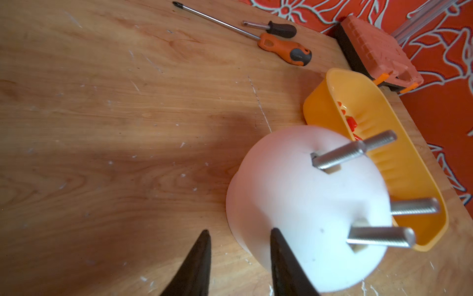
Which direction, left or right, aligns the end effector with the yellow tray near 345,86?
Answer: right
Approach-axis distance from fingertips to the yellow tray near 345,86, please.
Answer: 25.7 centimeters
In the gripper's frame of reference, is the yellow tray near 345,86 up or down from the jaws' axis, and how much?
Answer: up: 3.6 centimeters
